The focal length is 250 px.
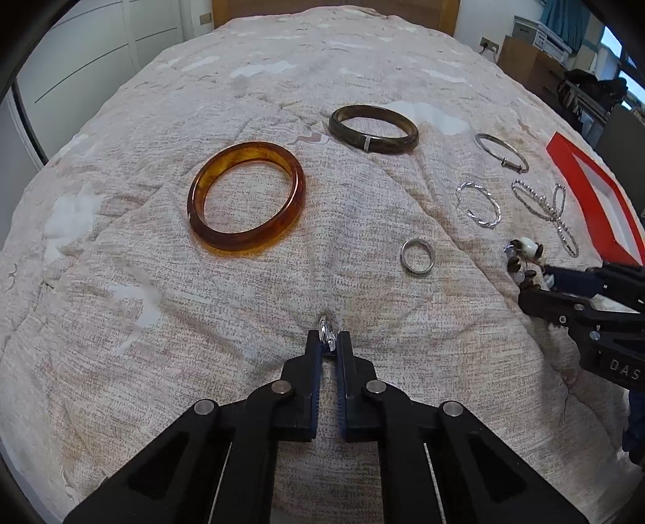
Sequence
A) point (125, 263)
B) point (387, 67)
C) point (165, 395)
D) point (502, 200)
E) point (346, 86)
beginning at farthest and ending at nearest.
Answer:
point (387, 67), point (346, 86), point (502, 200), point (125, 263), point (165, 395)

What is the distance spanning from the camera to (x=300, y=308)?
0.113m

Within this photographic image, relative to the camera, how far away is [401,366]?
106 mm

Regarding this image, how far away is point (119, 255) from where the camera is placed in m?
0.116

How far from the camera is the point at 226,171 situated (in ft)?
0.477

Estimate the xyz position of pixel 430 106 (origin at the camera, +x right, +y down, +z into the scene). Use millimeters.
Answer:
(119, -194, 220)

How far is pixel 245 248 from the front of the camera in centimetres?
12.4

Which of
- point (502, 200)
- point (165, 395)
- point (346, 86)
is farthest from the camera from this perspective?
point (346, 86)

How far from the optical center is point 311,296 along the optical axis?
11.6 cm

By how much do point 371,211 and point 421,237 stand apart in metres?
0.032

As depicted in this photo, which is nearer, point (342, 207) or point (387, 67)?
point (342, 207)

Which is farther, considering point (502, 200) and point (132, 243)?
point (502, 200)

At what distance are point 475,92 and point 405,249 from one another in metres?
0.462

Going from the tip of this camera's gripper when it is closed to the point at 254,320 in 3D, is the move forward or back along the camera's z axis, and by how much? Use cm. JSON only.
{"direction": "back", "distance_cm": 2.1}

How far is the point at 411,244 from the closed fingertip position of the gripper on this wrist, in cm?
6.9

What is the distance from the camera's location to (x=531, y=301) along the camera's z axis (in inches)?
4.59

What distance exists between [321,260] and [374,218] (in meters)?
0.040

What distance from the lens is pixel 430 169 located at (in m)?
0.155

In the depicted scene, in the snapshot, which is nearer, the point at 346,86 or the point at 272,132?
the point at 272,132

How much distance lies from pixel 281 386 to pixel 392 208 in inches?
4.41

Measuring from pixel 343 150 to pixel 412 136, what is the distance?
6.4 cm

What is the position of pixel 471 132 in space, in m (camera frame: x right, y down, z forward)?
(0.153, -0.151, 0.199)

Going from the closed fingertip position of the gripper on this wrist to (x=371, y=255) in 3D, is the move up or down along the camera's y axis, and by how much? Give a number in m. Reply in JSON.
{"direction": "up", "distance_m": 0.044}

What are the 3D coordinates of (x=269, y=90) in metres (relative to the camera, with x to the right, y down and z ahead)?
(-0.065, -0.204, 0.216)

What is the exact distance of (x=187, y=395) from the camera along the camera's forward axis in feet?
0.301

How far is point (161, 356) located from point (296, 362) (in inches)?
2.81

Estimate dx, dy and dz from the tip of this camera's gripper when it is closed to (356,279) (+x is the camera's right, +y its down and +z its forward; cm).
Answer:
(1.4, -3.2, -1.0)
